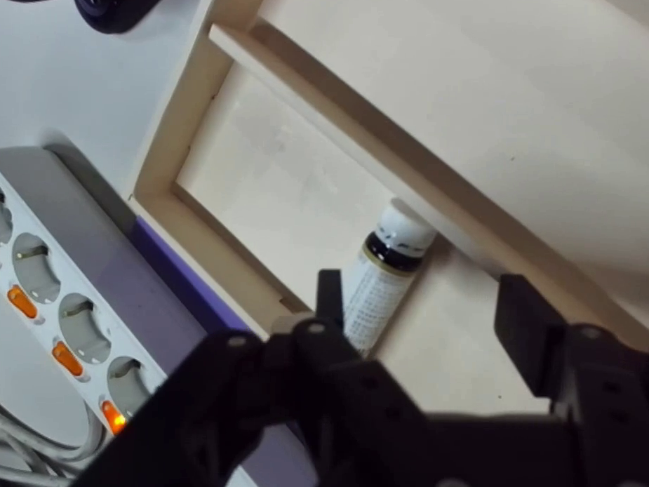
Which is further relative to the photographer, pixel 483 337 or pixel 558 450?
pixel 483 337

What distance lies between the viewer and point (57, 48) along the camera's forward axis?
11.07 inches

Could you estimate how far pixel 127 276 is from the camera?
27.1cm

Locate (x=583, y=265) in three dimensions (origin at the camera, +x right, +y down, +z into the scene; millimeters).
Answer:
(92, 8, 182)

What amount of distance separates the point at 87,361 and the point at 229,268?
0.105m

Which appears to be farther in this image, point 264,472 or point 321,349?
point 264,472

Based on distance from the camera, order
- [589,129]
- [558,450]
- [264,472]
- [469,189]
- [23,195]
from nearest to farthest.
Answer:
[558,450], [589,129], [469,189], [264,472], [23,195]

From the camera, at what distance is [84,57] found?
27.4 cm

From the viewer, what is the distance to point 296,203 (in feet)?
0.750

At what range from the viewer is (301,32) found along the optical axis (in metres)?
0.208

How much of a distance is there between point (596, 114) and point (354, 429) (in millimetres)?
139

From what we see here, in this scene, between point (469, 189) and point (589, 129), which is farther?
point (469, 189)

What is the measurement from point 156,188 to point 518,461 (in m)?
0.204

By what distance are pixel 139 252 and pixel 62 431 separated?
181mm

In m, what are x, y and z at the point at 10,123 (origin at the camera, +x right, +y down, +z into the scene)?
(-0.191, -0.073, 0.316)

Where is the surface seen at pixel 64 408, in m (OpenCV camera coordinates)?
(-0.184, 0.117, 0.367)

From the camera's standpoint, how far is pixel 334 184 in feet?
0.713

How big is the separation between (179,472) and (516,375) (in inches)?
6.12

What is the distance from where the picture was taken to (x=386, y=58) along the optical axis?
19.6 centimetres

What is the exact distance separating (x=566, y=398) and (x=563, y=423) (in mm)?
10

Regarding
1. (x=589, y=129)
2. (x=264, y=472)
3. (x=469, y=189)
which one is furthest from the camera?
(x=264, y=472)

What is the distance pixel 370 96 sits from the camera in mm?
202

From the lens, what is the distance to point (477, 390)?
8.27 inches
